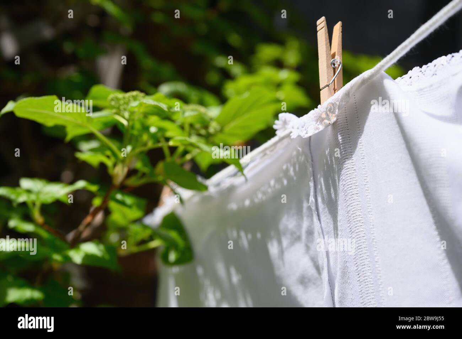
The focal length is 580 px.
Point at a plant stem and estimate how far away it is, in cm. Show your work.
Position in the image: (90, 217)
Edges: (70, 244), (115, 186)
Apparent span = √((115 − 70)² + (244 − 186)²) = 73 px
Actual span ≈ 6.7 cm
Distance from the camera = focal length × actual span / apparent span = 580 × 6.7 / 73 = 53.2 cm
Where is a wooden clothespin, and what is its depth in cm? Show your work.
Position in the image: (329, 60)
Edges: (323, 16), (329, 97)
Apparent span = √((329 − 323)² + (97 − 16)²) = 81 px
Actual span ≈ 5.7 cm
Distance from the camera = focal length × actual span / apparent span = 580 × 5.7 / 81 = 40.8 cm
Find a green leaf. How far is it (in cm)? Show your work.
Position in the image: (58, 118)
Edges: (19, 101), (118, 151)
Apparent span = √((118 − 19)² + (151 − 101)²) = 111 px
Actual span ≈ 8.9 cm
Distance from the camera = focal length × actual span / apparent span = 580 × 8.9 / 111 = 46.5 cm
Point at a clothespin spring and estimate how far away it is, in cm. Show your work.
Position in the image: (334, 66)
Edges: (321, 90), (338, 59)
Apparent span = √((338 − 321)² + (90 − 59)²) = 35 px
Actual span ≈ 2.4 cm
Distance from the camera = focal length × actual span / apparent span = 580 × 2.4 / 35 = 39.8 cm
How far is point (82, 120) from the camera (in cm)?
47.1
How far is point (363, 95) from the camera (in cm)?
38.8
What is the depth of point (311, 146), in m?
0.428
